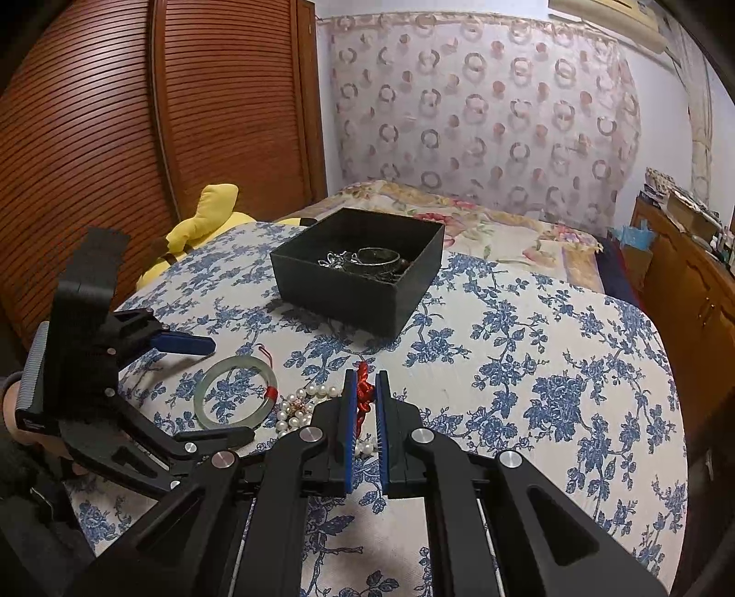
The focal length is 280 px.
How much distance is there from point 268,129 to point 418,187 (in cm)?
133.2

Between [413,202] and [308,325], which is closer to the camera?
[308,325]

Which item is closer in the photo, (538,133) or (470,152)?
(538,133)

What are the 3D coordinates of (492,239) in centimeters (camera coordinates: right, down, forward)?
(48.9, -27.1, 99.5)

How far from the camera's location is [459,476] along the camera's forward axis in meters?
0.061

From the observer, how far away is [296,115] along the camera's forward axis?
1073 millimetres

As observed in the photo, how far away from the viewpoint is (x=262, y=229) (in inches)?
17.39

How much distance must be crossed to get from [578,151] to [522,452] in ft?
6.808

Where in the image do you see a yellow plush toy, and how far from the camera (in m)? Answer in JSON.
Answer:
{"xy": [202, 225], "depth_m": 0.599}

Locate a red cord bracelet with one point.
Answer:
[364, 391]

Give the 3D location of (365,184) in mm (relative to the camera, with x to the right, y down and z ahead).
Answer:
(-3, -646, 1364)

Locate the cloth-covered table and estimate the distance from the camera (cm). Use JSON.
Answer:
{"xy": [528, 368], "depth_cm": 19.9}

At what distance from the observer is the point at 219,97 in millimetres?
692

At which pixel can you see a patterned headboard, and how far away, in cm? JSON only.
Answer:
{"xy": [483, 115], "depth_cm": 146.0}

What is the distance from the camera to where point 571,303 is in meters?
0.255

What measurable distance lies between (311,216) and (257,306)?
2.941ft

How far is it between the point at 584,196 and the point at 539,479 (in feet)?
7.123

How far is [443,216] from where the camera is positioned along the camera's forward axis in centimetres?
117.4

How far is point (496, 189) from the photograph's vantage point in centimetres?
173.9

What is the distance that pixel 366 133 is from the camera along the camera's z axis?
189.6 cm

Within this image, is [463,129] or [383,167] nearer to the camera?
[463,129]
